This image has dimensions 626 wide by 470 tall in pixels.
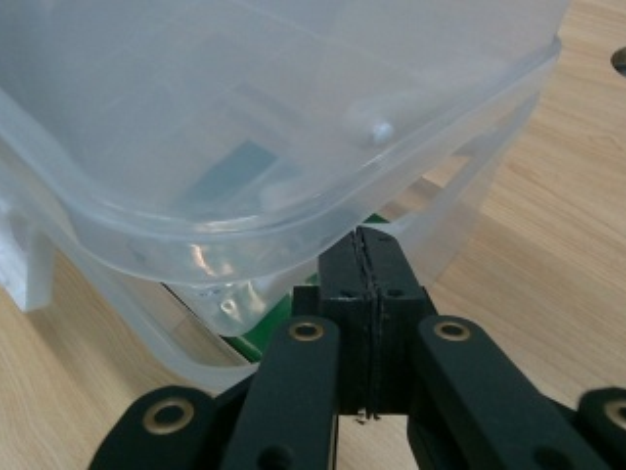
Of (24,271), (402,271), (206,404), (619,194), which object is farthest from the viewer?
(619,194)

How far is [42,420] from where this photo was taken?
21.4 centimetres

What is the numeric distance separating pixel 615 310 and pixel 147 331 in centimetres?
24.6

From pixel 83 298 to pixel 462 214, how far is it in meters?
0.225

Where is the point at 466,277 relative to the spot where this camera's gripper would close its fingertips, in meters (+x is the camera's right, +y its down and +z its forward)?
(0.076, 0.017, 0.124)

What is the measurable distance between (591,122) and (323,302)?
30.1 cm

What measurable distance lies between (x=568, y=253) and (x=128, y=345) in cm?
25.1

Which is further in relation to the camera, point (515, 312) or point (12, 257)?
point (515, 312)

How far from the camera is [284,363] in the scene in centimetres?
6.5

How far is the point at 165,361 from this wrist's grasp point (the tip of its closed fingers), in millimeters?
150

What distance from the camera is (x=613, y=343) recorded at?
0.208 meters

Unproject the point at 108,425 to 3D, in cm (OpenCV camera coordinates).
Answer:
(-10.0, 9.4, 20.9)

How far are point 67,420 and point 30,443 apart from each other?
0.061ft

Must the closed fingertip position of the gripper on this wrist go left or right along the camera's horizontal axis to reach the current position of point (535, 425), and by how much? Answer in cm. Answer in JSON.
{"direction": "right", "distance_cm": 1.7}

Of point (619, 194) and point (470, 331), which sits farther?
point (619, 194)

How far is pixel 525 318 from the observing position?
0.220m

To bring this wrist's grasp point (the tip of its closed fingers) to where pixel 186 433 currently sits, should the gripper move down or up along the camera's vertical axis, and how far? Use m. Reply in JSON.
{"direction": "down", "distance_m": 0.019}

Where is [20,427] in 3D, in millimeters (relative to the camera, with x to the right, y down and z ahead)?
(-146, 97, 213)

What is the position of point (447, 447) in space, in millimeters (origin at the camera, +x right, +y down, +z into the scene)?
(20, 32, 64)

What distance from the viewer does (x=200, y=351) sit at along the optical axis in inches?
8.94

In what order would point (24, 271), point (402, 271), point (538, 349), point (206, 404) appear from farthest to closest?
point (538, 349)
point (24, 271)
point (402, 271)
point (206, 404)

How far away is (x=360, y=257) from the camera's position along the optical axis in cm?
10.1

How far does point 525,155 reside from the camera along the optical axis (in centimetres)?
28.2

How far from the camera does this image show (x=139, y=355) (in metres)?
0.229

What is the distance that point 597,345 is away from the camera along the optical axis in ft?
0.681

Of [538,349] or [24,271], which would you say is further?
[538,349]

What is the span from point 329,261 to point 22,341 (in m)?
0.227
